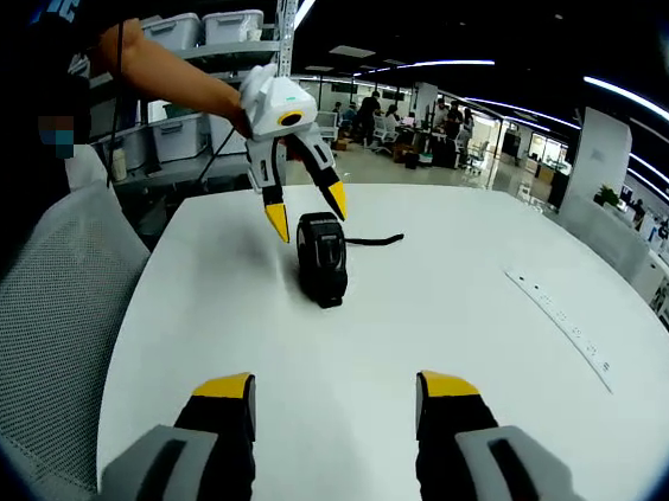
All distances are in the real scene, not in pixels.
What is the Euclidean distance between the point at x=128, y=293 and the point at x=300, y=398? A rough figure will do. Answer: Estimated: 31cm.
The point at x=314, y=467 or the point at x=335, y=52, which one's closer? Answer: Looks like the point at x=314, y=467.
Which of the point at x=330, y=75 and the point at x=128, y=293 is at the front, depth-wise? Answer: The point at x=128, y=293 is closer.
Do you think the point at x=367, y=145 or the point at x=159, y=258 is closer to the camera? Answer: The point at x=159, y=258 is nearer the lens.
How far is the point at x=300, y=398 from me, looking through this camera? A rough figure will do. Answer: I'd estimate 18cm.
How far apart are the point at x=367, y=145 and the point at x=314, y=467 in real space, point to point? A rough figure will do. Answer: I'd say 563cm.
